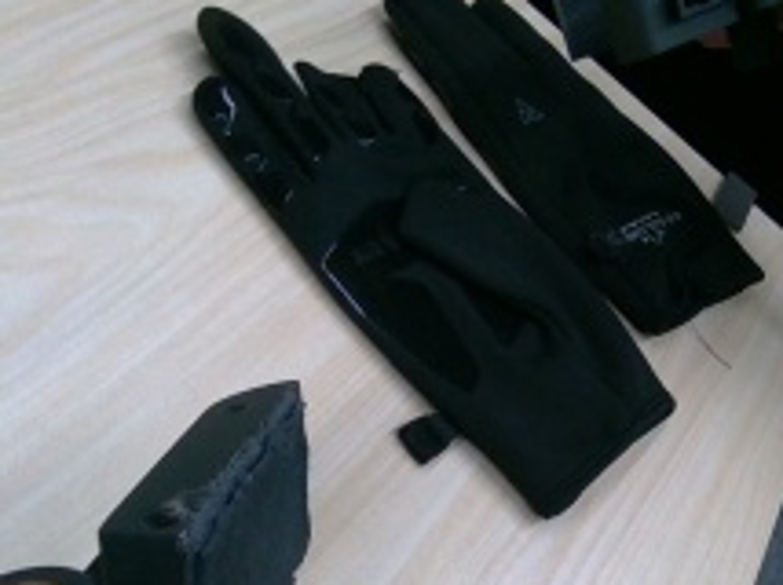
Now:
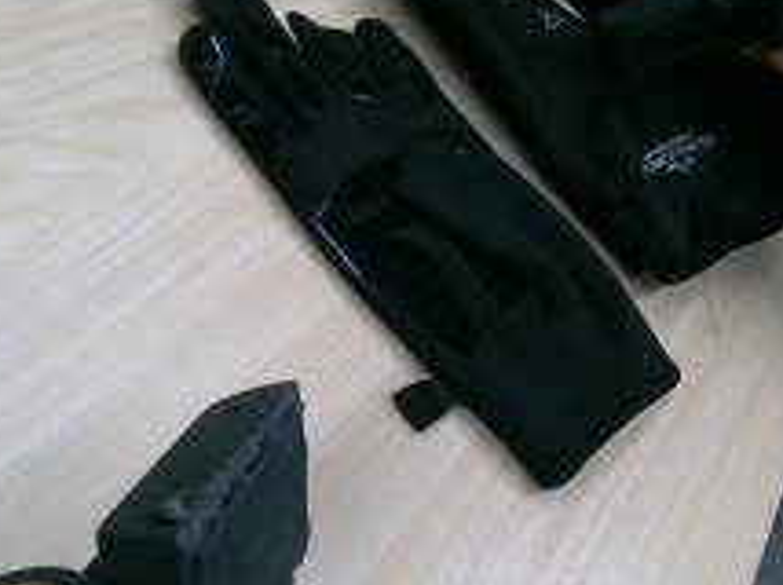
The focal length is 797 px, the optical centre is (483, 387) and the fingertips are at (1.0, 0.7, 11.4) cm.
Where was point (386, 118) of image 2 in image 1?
[389, 161]
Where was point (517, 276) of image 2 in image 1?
[516, 311]
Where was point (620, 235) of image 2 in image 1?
[607, 288]
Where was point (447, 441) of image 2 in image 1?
[449, 473]
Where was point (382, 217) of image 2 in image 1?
[386, 258]
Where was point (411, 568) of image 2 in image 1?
out of view
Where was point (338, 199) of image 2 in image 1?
[344, 242]
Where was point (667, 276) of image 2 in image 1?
[653, 327]
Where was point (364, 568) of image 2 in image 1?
out of view
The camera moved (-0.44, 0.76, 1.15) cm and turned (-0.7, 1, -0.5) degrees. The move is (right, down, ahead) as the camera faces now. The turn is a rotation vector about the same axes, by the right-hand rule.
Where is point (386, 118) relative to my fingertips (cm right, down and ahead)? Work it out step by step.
In image 1: (389, 161)
Lens distortion: small
With the camera's turn undone = (389, 161) rotated by (0.7, -1, 0.5) degrees = (377, 149)
Disparity in y = 149 − 118 = 31 px
Pixels from centre = 149 − 387 = -238 px
Depth = (focal length × move down − pixels from centre × move ahead) / disparity = (797 × 0.76 − (-238) × 1.15) / 31 = (605.72 − (-273.7)) / 31 = 879.42 / 31 = 28.4 cm
Right of the camera = (x − centre x) × depth / focal length = (386 − 483) × 28.4 / 797 = -3.5 cm
Down from the camera = (y − centre y) × depth / focal length = (118 − 387) × 28.4 / 797 = -9.6 cm
Offset = (right, down, depth) − fingertips = (-3.5, -9.6, 28.4) − (1.0, 0.7, 11.4) = (-4.5, -10.3, 17.0) cm
Would closing now pinch that exact spot? no
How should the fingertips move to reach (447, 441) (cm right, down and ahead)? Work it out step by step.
In image 1: (449, 473)
Lens distortion: small
With the camera's turn undone = (449, 473) rotated by (0.7, -1, 0.5) degrees = (434, 463)
Disparity in y = 463 − 441 = 22 px
Pixels from centre = 463 − 387 = 76 px
Depth = (focal length × move down − pixels from centre × move ahead) / disparity = (797 × 0.76 − 76 × 1.15) / 22 = (605.72 − 87.4) / 22 = 518.32 / 22 = 23.6 cm
Right of the camera = (x − centre x) × depth / focal length = (447 − 483) × 23.6 / 797 = -1.1 cm
Down from the camera = (y − centre y) × depth / focal length = (441 − 387) × 23.6 / 797 = 1.6 cm
Offset = (right, down, depth) − fingertips = (-1.1, 1.6, 23.6) − (1.0, 0.7, 11.4) = (-2.1, 0.9, 12.2) cm
Would closing now pinch that exact spot? no
